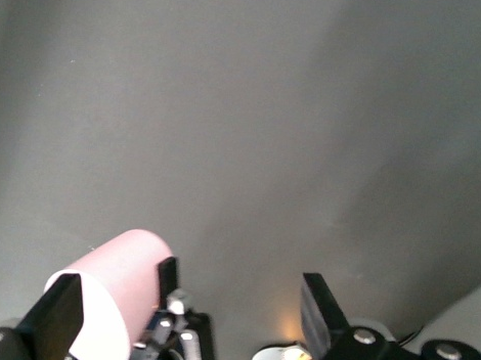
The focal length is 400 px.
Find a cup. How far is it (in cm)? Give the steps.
Pixel: (121, 286)
Edge pixels: (90, 252), (141, 335)
Apparent size = √((141 - 90)² + (335 - 252)²) = 97 px
True size ≈ 7.8 cm
Depth = focal length · true size / apparent size = 400 · 7.8 / 97 = 32.2 cm
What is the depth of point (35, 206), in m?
0.886
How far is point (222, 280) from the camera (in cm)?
92.0
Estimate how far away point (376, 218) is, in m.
0.791
